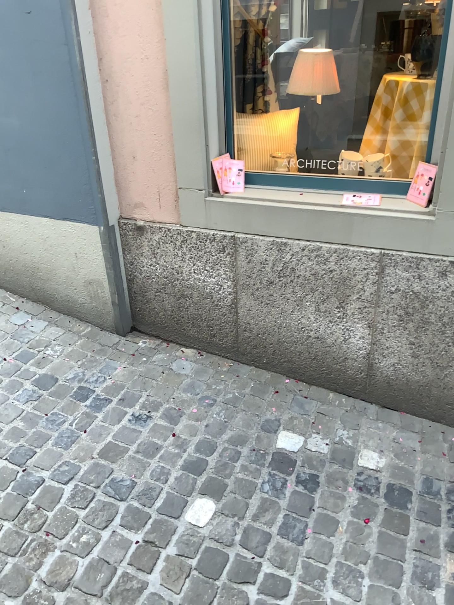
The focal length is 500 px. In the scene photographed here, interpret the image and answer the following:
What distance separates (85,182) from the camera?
2307mm

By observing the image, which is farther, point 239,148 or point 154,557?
point 239,148

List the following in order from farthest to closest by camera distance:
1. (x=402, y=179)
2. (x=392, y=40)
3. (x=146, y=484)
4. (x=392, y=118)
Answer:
(x=392, y=40)
(x=392, y=118)
(x=402, y=179)
(x=146, y=484)

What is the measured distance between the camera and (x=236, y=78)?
226cm

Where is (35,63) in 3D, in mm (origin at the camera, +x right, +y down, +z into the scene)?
(-810, -987, 2133)

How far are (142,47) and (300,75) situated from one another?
25.5 inches

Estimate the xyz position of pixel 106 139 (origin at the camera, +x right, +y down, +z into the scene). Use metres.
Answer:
(-0.53, -0.69, 2.23)

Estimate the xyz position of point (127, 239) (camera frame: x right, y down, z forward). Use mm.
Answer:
(-480, -280, 2451)

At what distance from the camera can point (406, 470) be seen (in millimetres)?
1921

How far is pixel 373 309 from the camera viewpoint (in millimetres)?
2070

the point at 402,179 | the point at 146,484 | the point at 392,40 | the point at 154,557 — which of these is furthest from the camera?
the point at 392,40

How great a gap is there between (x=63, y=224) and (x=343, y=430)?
1624mm

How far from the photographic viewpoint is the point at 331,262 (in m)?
2.06

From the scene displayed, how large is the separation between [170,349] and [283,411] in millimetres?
683

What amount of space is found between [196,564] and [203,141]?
5.15ft

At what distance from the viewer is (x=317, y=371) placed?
2.31 m

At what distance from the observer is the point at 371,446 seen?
2.03 meters

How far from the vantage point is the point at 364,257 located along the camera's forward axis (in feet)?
6.55

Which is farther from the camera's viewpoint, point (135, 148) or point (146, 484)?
point (135, 148)

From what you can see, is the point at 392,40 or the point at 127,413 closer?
the point at 127,413

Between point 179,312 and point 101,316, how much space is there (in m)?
0.45

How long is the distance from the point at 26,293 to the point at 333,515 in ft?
6.62

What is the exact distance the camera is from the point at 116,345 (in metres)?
2.56
